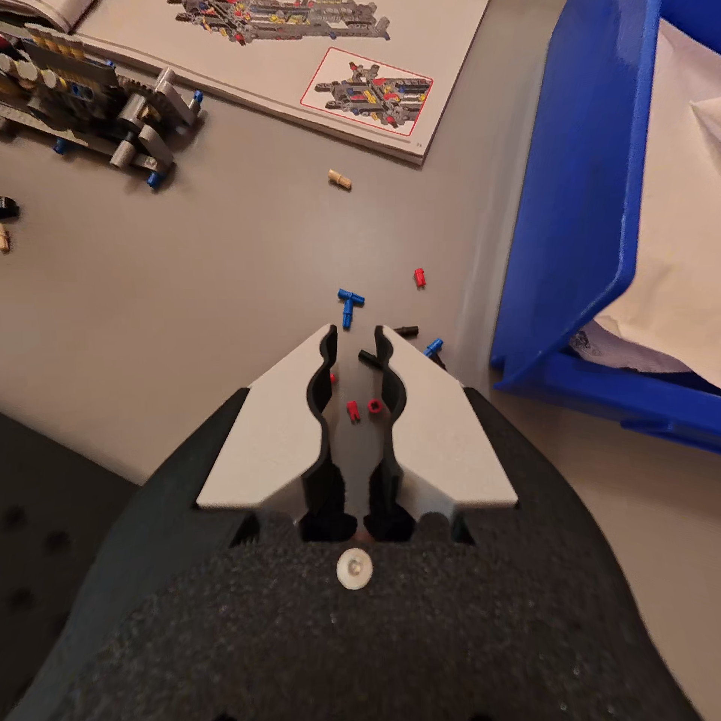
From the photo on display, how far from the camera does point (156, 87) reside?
0.185 meters

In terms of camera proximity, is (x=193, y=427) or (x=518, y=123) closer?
(x=193, y=427)

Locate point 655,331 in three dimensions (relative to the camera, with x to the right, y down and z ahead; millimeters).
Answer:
(115, -11, 118)

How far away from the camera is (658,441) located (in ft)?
0.545

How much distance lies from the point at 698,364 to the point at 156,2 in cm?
39.2

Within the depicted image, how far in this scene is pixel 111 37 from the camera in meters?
0.208

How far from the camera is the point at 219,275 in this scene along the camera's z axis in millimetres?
179

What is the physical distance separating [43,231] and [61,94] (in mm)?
83

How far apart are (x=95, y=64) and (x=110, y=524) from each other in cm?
24.4

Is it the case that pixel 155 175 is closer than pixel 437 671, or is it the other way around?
pixel 437 671

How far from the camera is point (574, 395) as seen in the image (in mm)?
121

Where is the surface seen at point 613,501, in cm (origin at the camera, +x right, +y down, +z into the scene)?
(13.2, 7.4, 15.8)

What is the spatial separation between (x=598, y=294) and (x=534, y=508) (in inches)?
2.23

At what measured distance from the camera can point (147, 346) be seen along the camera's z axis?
0.169 meters

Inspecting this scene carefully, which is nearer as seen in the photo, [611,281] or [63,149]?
[611,281]

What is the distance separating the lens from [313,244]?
0.609 feet

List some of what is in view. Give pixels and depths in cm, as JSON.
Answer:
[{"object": "black pin", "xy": [368, 356], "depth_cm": 16.6}, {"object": "lone red pin", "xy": [418, 278], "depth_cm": 17.8}, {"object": "blue plastic bin", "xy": [578, 219], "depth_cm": 10.3}, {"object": "blue T-shaped pin", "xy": [349, 306], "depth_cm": 17.2}, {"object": "tan pin", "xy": [340, 179], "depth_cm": 19.2}]

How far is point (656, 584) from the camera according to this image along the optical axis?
150mm
